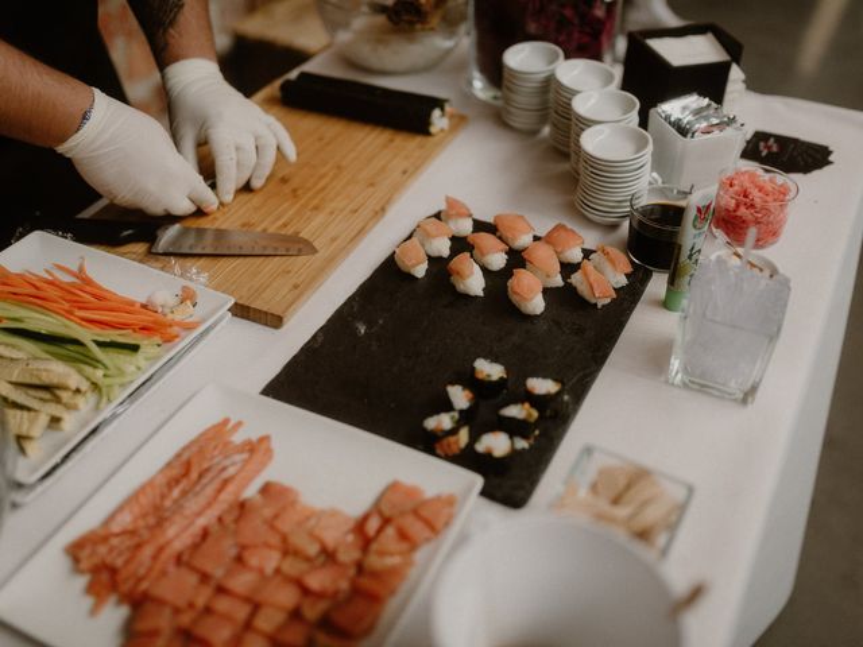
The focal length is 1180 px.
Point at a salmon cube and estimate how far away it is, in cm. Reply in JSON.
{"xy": [355, 615], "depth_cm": 89.3}
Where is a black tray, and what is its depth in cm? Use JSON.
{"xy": [441, 348], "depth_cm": 111.0}
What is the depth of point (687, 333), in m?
1.042
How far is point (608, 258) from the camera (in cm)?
115.8
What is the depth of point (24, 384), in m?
1.026
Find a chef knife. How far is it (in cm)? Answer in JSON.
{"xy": [175, 237], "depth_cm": 121.5}
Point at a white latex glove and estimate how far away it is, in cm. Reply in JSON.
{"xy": [135, 162], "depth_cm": 121.5}
